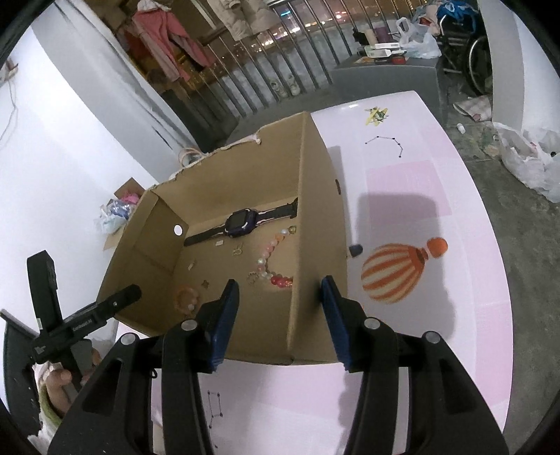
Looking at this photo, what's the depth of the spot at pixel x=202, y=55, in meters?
Maybe 1.37 meters.
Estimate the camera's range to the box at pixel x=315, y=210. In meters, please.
That's 0.14 meters.
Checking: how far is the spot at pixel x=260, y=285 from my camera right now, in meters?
It's roughly 0.23 meters from the lens.
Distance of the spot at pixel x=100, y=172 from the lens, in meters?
About 1.12 meters.
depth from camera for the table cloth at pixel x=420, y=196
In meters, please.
Maybe 0.19 meters.
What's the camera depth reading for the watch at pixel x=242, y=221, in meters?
Approximately 0.28 meters.
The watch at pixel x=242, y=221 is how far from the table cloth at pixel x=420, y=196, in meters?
Close to 0.22 meters.
